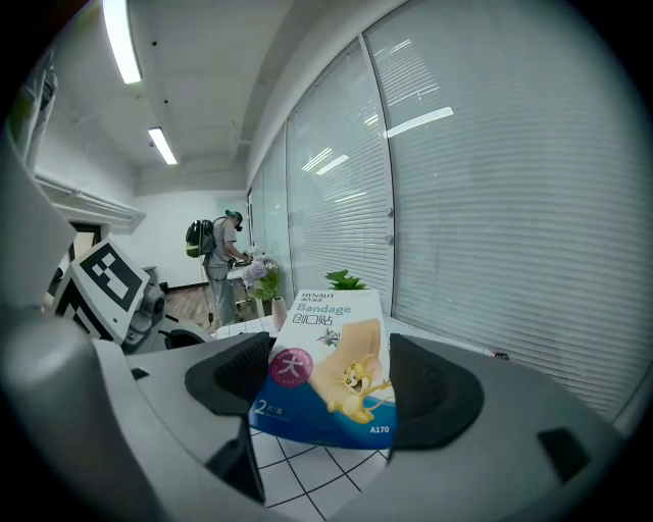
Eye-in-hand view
What's the depth to the small package, in centimeters? Answer in a sentence.
I'd estimate 9.6 centimeters.
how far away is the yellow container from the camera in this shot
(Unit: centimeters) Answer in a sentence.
I can't see the yellow container here.
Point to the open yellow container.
I can't see the open yellow container here.
